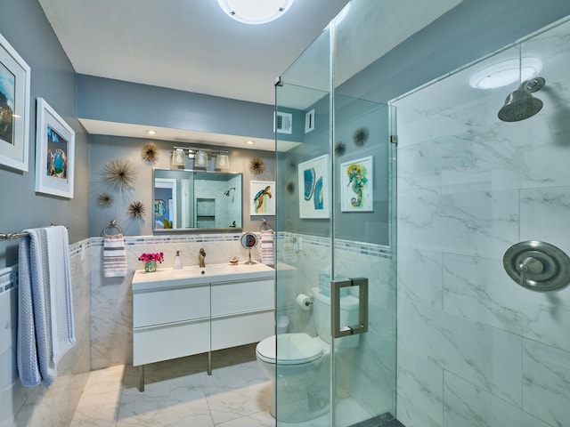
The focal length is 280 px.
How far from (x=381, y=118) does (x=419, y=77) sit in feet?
0.83

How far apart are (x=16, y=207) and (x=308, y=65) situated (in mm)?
1526

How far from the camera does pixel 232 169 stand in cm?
297

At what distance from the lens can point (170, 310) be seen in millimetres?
2260

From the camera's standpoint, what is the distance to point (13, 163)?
3.67 ft

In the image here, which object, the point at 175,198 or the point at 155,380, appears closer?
the point at 155,380

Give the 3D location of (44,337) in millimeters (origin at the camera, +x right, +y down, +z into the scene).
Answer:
(-981, 508, 1146)

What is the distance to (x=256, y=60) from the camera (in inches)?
77.5

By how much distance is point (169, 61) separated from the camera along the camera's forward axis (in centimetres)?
197

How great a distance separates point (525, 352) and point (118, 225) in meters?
2.82

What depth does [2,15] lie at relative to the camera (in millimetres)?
1052

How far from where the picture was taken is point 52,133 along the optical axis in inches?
61.6

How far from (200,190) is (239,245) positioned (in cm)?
70

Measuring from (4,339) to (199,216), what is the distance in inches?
72.9

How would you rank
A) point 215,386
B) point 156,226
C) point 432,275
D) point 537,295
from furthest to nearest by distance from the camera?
point 156,226, point 215,386, point 432,275, point 537,295

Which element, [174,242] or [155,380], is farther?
[174,242]

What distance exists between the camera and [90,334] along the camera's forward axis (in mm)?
2439

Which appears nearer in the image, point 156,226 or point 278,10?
point 278,10

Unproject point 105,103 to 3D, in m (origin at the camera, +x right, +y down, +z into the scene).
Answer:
(-1.39, -0.85, 2.18)

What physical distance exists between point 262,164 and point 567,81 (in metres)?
2.49

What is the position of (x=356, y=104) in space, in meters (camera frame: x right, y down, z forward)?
(0.37, -0.57, 1.46)

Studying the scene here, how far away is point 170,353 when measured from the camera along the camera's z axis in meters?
2.25

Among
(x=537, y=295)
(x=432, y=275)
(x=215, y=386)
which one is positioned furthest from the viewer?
(x=215, y=386)
